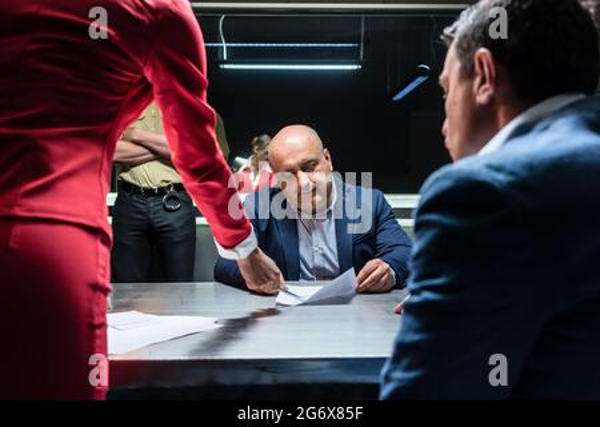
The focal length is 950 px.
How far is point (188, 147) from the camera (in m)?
2.18
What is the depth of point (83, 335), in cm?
193.1
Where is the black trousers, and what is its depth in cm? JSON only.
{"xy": [152, 239], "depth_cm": 429.0}
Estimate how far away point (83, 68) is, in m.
1.95
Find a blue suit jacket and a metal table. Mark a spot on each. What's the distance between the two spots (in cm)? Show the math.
Blue suit jacket: pixel (348, 242), depth ≈ 332.3 cm
Metal table: pixel (258, 339), depth ≈ 226.2 cm
Gap in the image plane ≈ 33.8 cm
Depth gap = 332.3 − 226.2 = 106.1 cm
Total distance = √(gap in the image plane² + depth gap²) = √(33.8² + 106.1²) = 111.4 cm
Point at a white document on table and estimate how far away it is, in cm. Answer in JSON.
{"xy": [150, 330], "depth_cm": 231.8}
